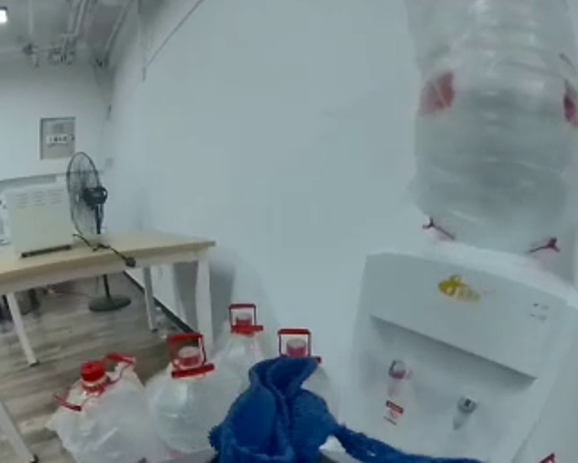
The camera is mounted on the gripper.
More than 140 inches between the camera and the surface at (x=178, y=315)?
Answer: No
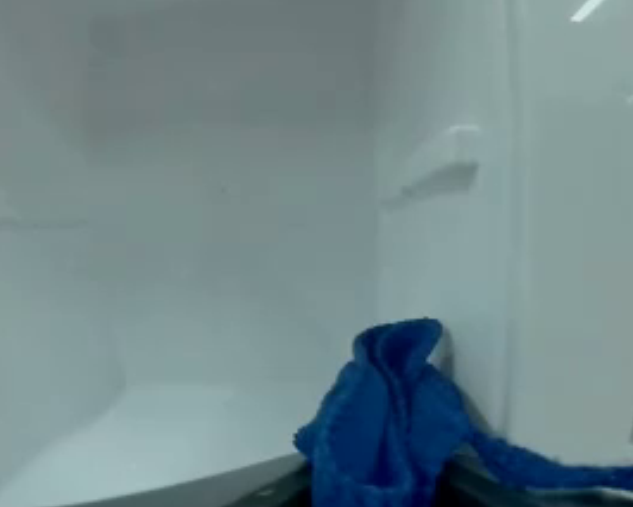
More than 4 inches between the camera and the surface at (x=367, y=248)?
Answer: Yes
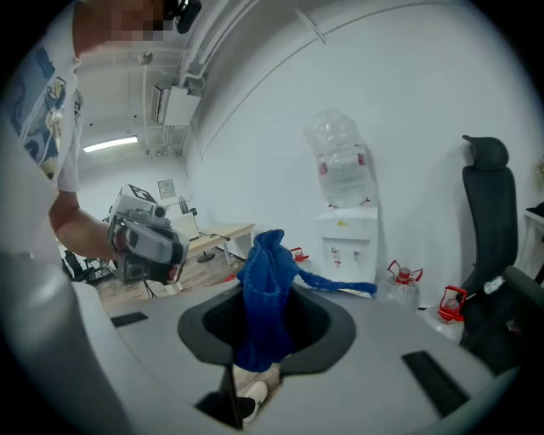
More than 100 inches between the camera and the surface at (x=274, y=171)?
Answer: No
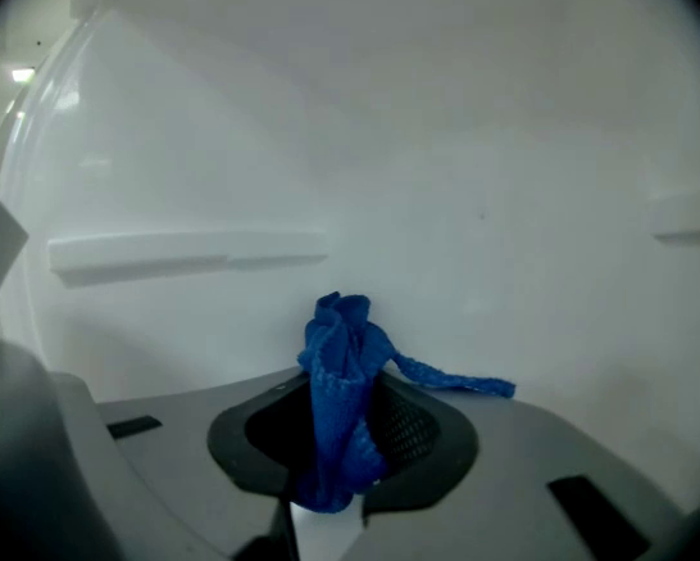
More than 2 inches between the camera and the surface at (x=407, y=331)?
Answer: Yes
